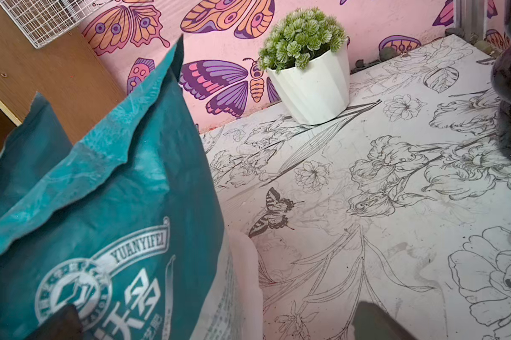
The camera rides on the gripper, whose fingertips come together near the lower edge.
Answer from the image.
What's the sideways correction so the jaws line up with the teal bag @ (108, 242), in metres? left 0.040 m
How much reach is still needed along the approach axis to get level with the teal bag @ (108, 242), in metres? 0.015 m
